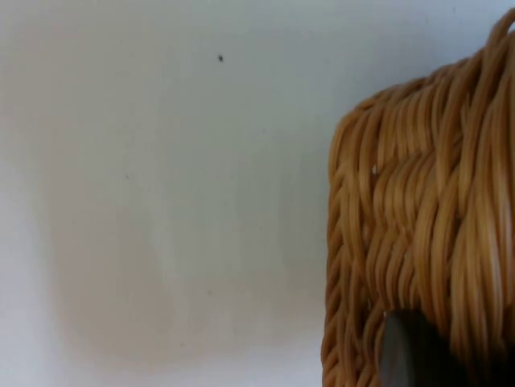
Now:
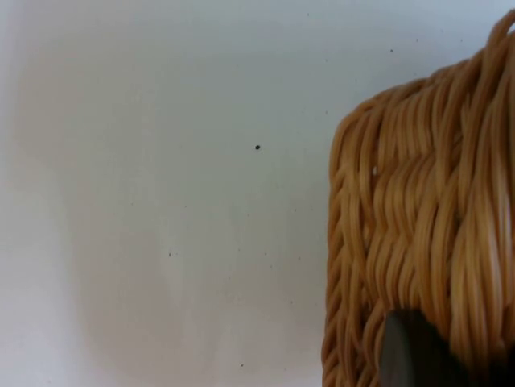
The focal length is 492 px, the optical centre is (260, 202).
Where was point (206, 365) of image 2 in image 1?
[171, 293]
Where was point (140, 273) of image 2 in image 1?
[95, 198]
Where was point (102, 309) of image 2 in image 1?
[55, 236]
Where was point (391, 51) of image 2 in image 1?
out of view
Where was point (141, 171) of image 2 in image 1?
[90, 86]
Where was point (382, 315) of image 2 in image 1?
moved
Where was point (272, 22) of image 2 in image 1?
out of view
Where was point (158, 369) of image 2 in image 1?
[121, 297]
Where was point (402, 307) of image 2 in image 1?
on the gripper
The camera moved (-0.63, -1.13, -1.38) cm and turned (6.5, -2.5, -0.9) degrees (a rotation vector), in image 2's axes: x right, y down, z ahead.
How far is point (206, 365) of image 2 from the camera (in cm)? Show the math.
Same point in image 1: (171, 293)
Lens distortion: small
With the camera's turn undone = (171, 293) rotated by (-6.5, 2.5, 0.9) degrees = (189, 350)
Parallax in x = 189 - 206 = -17 px
Pixels from centre = 189 - 260 = -71 px
Depth = (focal length * move right - pixels from centre * move ahead) / parallax = (492 * (-0.63) - (-71) * (-1.38)) / (-17) = (-309.96 - 97.98) / (-17) = -407.94 / (-17) = 24.0 cm
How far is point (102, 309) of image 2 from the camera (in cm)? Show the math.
Same point in image 1: (55, 236)
Lens distortion: small
With the camera's turn undone = (55, 236) rotated by (-6.5, 2.5, 0.9) degrees = (76, 289)
Parallax in x = 76 - 102 = -26 px
Pixels from centre = 76 - 260 = -184 px
Depth = (focal length * move right - pixels from centre * move ahead) / parallax = (492 * (-0.63) - (-184) * (-1.38)) / (-26) = (-309.96 - 253.92) / (-26) = -563.88 / (-26) = 21.7 cm
